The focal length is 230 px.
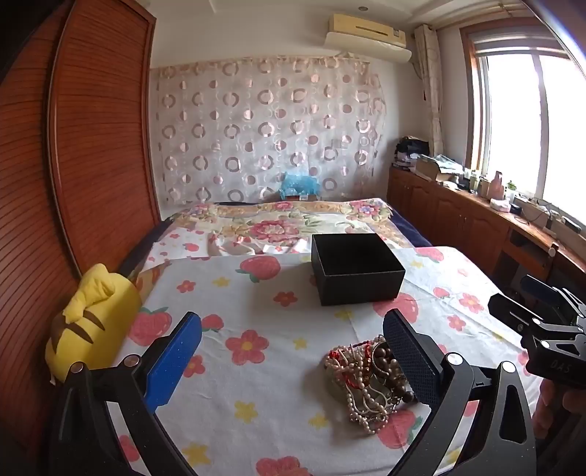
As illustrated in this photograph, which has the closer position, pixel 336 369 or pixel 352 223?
pixel 336 369

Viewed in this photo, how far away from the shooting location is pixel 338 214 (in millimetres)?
1420

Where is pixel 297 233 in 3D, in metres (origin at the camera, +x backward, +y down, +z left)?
(-1.170, -0.080, -0.023)

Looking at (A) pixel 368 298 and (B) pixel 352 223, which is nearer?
(A) pixel 368 298

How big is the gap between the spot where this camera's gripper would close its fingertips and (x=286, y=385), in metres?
0.143

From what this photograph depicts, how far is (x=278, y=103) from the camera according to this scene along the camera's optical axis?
1758mm

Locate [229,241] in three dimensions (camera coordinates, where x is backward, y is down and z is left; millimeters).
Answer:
(-1036, -34, 300)

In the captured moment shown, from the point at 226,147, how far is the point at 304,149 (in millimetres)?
744

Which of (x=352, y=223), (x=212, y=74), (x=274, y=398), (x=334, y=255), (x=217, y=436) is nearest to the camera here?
(x=217, y=436)

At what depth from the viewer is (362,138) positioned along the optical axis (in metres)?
1.954

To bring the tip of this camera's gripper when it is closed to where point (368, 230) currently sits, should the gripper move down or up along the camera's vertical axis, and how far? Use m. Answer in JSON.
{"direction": "up", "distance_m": 0.138}

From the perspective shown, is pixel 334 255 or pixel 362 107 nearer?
pixel 334 255

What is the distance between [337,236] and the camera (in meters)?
0.407

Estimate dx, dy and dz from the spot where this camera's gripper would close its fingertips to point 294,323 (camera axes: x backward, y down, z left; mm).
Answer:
(-168, 67, -2)

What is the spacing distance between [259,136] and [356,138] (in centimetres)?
93.1

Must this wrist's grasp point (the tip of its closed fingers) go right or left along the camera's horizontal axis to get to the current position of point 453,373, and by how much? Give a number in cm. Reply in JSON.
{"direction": "right", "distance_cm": 5.5}

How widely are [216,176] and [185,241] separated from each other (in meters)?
1.243

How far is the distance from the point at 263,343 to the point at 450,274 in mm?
388

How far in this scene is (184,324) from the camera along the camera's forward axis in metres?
0.091

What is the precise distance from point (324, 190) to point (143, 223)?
1.673 m

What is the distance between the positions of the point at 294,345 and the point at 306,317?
0.052 meters

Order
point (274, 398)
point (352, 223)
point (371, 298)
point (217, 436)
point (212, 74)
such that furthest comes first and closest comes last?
point (212, 74)
point (352, 223)
point (371, 298)
point (274, 398)
point (217, 436)

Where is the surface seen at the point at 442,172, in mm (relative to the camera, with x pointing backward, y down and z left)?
(-1414, -607, -1185)

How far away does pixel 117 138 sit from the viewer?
71.0 cm

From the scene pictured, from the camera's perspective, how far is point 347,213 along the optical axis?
4.696ft

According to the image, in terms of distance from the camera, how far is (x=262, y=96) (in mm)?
1704

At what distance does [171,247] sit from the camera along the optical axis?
2.950ft
